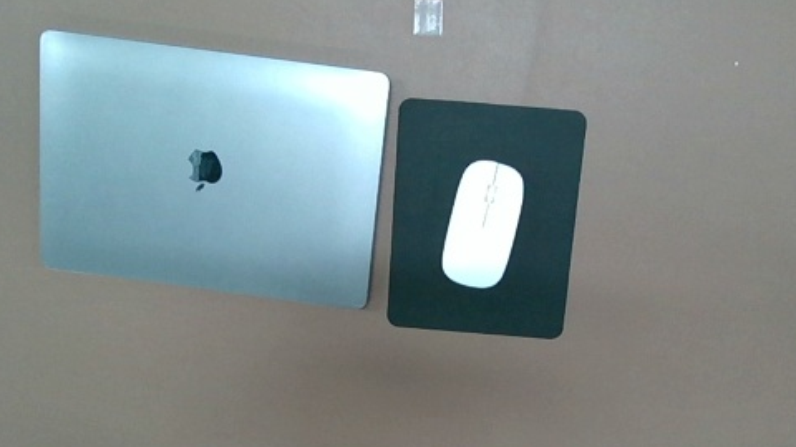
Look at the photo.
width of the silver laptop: 209 millimeters.
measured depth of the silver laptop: 567 millimeters.
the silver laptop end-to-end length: 305 millimeters.
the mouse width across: 58 millimeters.
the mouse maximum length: 113 millimeters.
